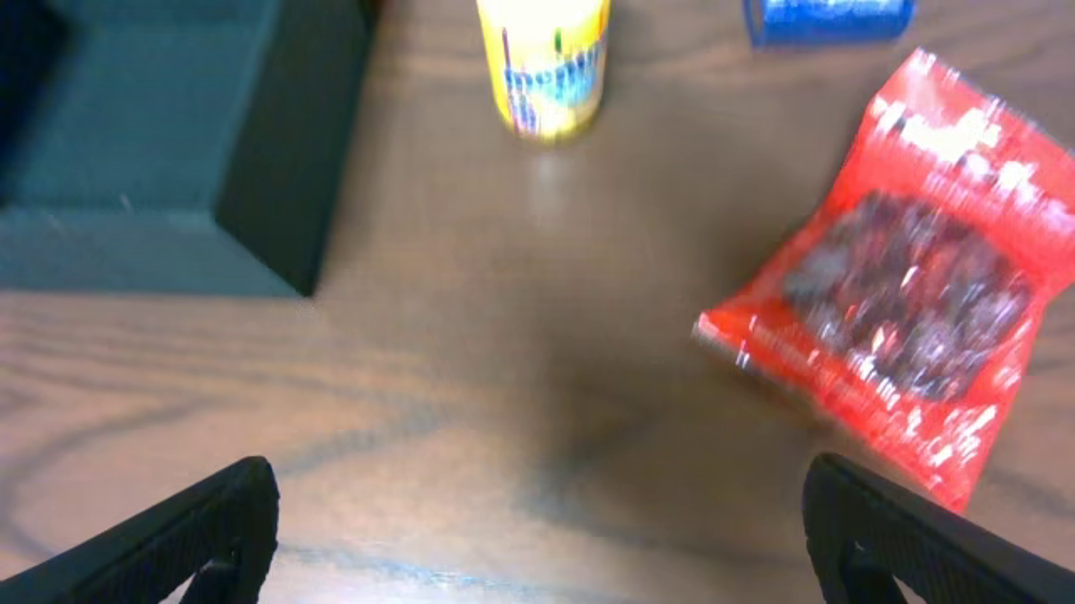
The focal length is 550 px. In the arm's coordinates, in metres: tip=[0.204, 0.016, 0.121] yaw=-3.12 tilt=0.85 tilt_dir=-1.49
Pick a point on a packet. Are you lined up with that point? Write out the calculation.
Packet: at (886, 312)
Where the gripper would land if lowered vertically: (555, 521)
Offset right in the image ~ 0.130 m
Offset up in the image ~ 0.074 m
Image right, in the arm's axes = (cos(yaw), sin(yaw)) = (cos(-3.12), sin(-3.12)) = (-1.000, -0.022)
Image up, in the arm's axes = (-sin(yaw), cos(yaw)) = (0.022, -1.000)
Move = offset right * image right + offset up * image up = 0.130 * (-1.000, -0.022) + 0.074 * (0.022, -1.000) = (-0.128, -0.077) m
New position = tip + move = (0.204, 0.016) + (-0.128, -0.077) = (0.076, -0.061) m
Distance to move = sqrt((-0.128)**2 + (-0.077)**2) = 0.149 m
Lined up (within 0.02 m)? 0.149 >= 0.02, so no
